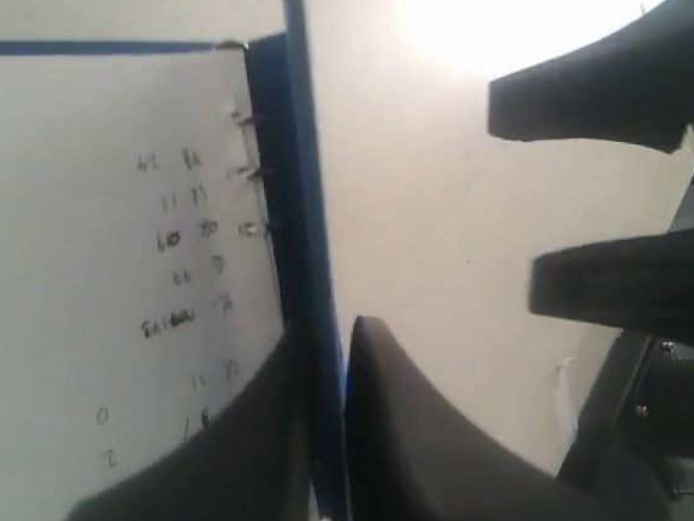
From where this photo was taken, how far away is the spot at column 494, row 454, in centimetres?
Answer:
7
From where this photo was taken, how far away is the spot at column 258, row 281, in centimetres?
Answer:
27
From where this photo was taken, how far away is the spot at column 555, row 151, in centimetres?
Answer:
47
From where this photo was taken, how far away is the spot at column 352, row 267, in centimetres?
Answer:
31
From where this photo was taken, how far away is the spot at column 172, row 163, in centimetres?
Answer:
25
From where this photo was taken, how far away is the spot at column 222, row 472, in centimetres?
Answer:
6
